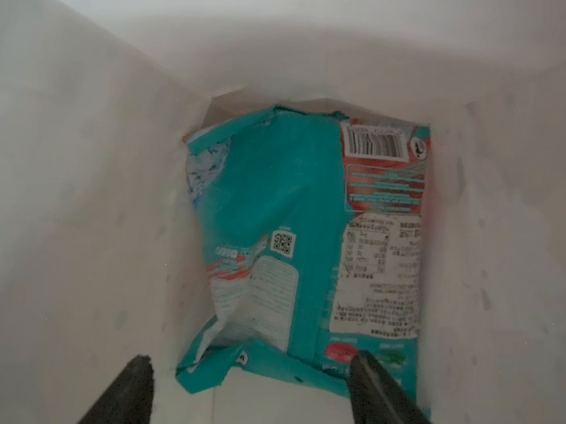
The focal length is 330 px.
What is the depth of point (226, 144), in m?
0.153
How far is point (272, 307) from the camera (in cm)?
17.0
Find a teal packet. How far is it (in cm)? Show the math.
Position in the image: (307, 187)
Opposite edges: (298, 382), (309, 113)
Apparent size = √((309 − 298)² + (382 − 113)²) = 269 px
Physical size ≈ 13.1 cm
Distance = focal length × physical size / apparent size = 330 × 13.1 / 269 = 16.1 cm
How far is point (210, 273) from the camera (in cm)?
16.4
